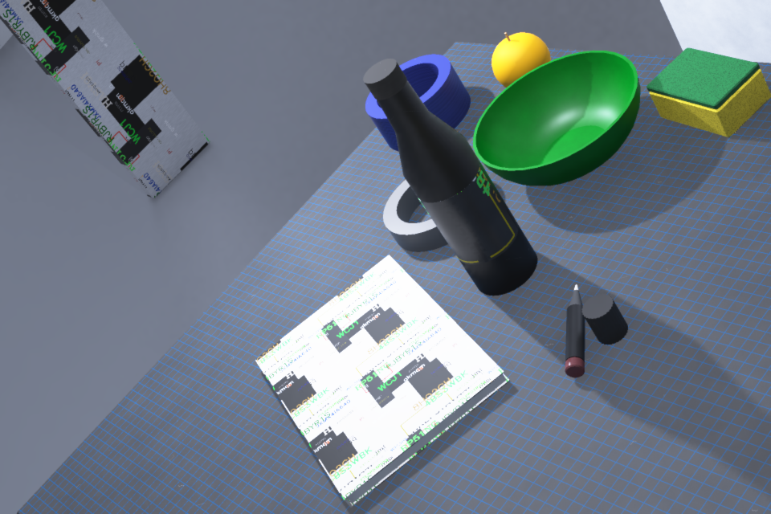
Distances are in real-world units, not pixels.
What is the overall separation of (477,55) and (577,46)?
1.458 meters

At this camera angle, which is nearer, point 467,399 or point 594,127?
point 467,399

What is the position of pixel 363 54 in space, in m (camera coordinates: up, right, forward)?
(0.552, -0.060, 3.312)

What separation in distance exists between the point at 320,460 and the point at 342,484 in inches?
1.62

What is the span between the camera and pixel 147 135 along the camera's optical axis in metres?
3.278

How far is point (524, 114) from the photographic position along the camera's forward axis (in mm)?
1196

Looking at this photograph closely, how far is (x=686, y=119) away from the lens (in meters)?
1.088

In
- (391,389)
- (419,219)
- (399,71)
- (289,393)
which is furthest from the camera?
(419,219)

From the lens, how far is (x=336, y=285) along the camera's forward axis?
119.9 cm

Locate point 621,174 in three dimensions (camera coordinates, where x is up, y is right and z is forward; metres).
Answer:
(0.074, 0.212, 1.095)

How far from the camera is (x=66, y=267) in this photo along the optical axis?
10.839 feet

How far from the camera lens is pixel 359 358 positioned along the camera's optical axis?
1078 mm

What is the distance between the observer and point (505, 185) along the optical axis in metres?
1.175

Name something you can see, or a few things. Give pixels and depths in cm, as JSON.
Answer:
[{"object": "sponge", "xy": [709, 91], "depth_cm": 105.1}, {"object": "marker", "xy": [575, 336], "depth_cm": 95.4}]

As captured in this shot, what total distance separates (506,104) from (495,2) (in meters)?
2.016

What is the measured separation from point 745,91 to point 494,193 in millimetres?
237

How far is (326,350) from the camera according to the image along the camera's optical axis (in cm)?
111.1

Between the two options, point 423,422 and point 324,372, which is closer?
point 423,422
